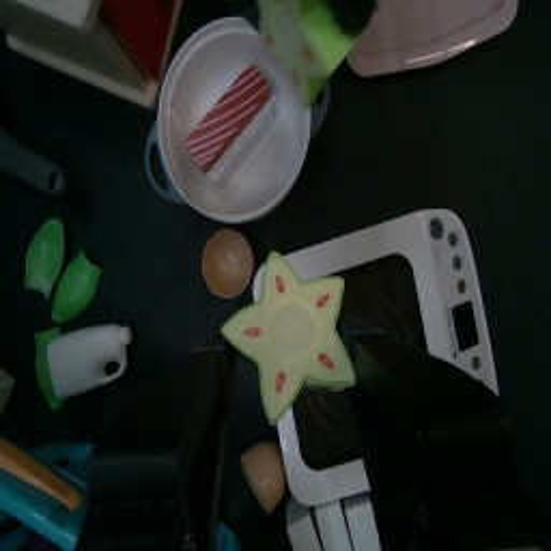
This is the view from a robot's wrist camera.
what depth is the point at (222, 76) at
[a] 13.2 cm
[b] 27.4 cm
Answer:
b
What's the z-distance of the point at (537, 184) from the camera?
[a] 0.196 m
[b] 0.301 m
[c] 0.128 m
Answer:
b
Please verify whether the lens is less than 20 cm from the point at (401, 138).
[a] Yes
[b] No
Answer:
b
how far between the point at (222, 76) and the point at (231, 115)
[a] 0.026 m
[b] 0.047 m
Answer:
a
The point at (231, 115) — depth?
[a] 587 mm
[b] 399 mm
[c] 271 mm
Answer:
c
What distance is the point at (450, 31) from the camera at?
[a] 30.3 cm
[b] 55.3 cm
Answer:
a
